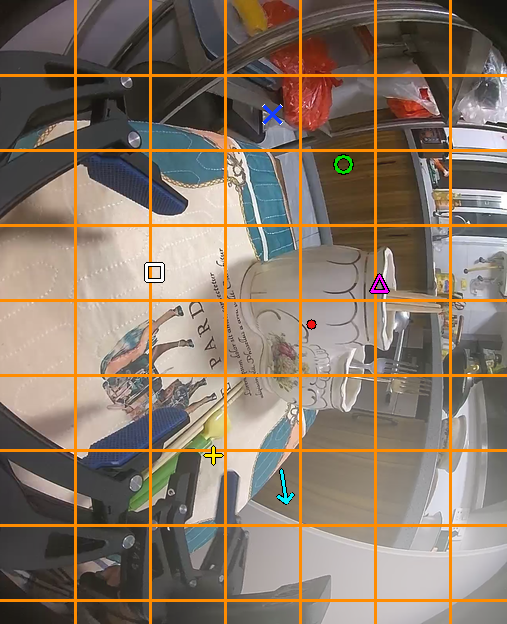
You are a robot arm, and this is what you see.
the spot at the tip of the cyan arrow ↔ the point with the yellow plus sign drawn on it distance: 42 centimetres
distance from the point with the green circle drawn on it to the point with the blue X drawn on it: 113 centimetres
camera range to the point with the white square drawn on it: 16 centimetres
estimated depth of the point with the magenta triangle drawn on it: 15 centimetres
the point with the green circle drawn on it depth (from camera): 126 centimetres
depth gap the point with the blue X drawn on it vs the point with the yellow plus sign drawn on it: 19 centimetres
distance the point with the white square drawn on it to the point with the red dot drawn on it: 12 centimetres
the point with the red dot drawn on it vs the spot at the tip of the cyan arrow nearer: the point with the red dot drawn on it
